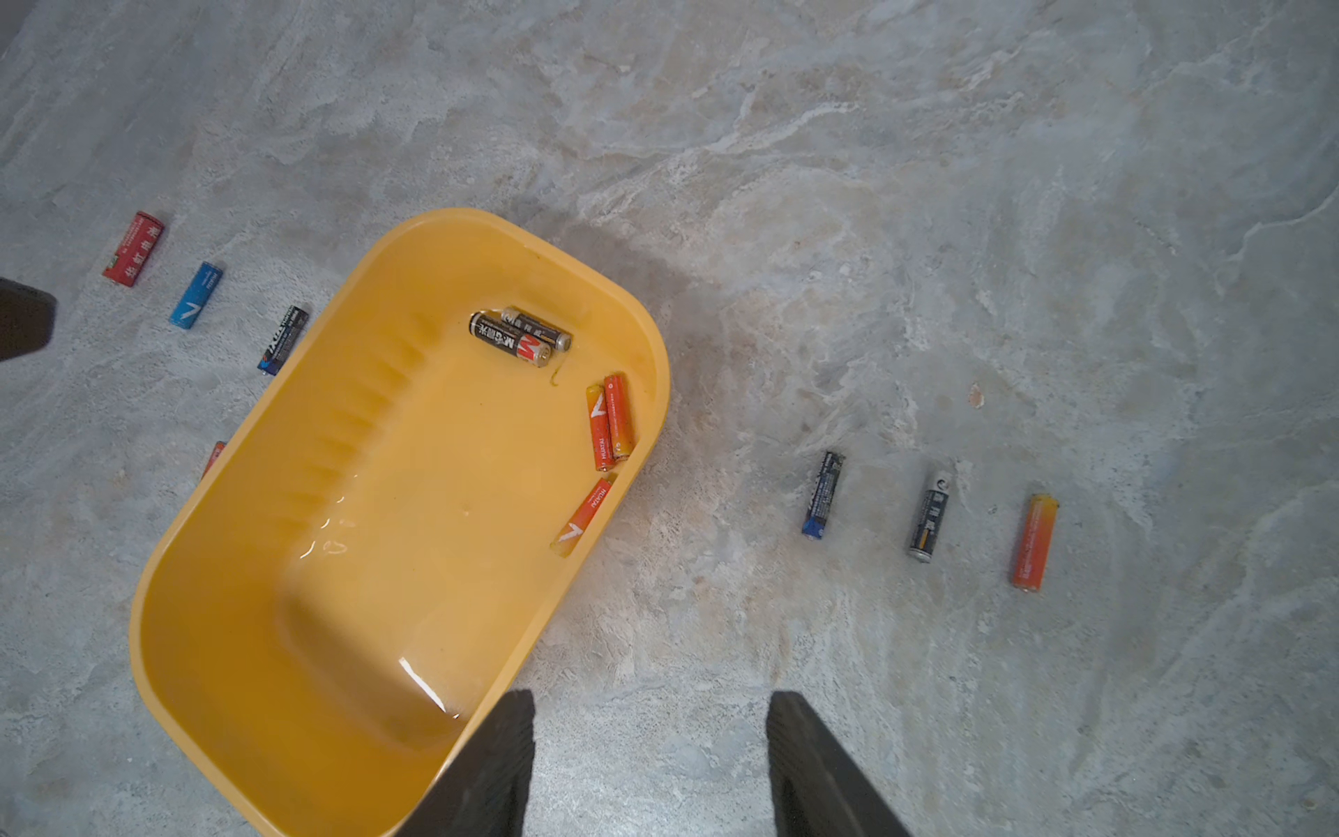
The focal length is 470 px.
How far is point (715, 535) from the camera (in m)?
0.249
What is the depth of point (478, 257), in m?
0.265
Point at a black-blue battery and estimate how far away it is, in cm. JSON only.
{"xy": [206, 277], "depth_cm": 31.8}
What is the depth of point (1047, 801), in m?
0.209
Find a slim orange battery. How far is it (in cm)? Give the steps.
Location: (597, 411)
Endpoints: (593, 384), (606, 471)
Apparent size = sqrt((606 - 593)**2 + (471 - 384)**2) = 88 px
Actual size ~ 4.7 cm
Depth = focal length * actual size / apparent size = 470 * 4.7 / 88 = 25.1 cm
